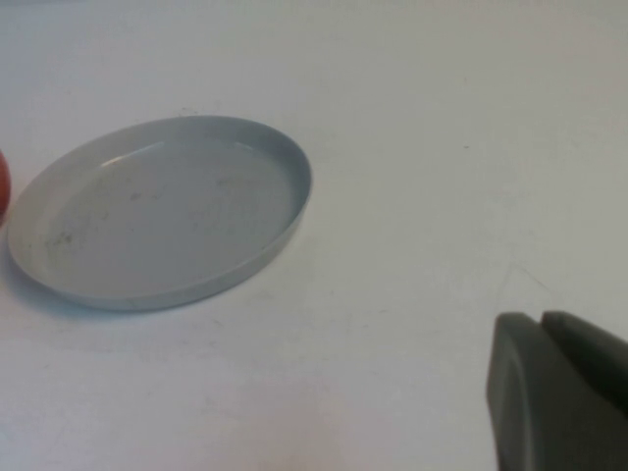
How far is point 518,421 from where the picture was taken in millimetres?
99

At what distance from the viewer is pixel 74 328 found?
296 millimetres

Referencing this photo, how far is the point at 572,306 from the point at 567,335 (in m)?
0.20

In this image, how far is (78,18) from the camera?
61.2cm

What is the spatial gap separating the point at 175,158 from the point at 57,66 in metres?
0.21

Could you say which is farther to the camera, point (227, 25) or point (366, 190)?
point (227, 25)

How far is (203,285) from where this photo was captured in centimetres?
29.8

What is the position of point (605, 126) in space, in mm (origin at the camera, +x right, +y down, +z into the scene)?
(202, -78, 401)

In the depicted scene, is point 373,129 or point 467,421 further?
point 373,129

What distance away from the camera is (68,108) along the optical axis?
0.47 metres

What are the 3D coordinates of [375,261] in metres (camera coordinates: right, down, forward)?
(0.038, 0.010, 0.317)

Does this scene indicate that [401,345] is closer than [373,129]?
Yes

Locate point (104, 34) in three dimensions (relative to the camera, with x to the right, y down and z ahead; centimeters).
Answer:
(-19.4, -20.0, 57.5)

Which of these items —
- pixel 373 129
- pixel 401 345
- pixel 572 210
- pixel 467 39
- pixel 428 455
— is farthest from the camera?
pixel 467 39

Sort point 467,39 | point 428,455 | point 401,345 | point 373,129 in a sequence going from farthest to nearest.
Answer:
point 467,39, point 373,129, point 401,345, point 428,455

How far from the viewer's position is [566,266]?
0.30 meters

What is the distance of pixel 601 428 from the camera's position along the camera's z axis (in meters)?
0.07

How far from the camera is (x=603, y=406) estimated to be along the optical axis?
80 mm

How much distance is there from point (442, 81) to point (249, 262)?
0.25 m

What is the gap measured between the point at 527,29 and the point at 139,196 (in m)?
0.37

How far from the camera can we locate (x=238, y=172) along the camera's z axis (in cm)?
38.4

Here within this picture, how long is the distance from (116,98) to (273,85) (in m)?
0.13

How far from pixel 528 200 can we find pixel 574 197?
0.086 feet
